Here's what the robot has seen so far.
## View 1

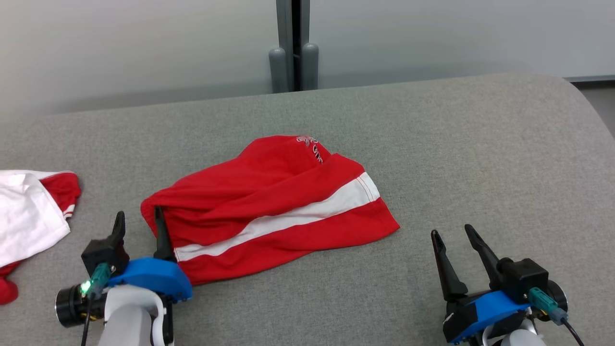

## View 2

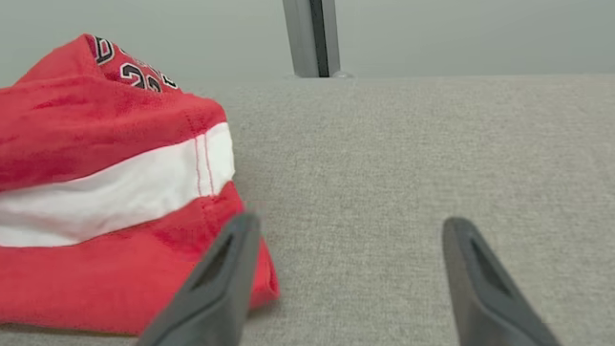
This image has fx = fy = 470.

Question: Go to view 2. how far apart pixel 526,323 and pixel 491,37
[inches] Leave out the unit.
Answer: 24.6

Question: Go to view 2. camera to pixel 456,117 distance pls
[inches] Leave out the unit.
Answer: 12.0

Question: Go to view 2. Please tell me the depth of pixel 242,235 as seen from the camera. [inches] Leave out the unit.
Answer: 3.9

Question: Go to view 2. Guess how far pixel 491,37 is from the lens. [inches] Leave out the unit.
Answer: 24.6

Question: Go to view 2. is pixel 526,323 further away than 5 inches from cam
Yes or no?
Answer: no

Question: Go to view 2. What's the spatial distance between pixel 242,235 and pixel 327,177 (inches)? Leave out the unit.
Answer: 6.3

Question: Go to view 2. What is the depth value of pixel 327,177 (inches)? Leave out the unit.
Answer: 10.1

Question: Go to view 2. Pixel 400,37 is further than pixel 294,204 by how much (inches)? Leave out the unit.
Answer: 16.3

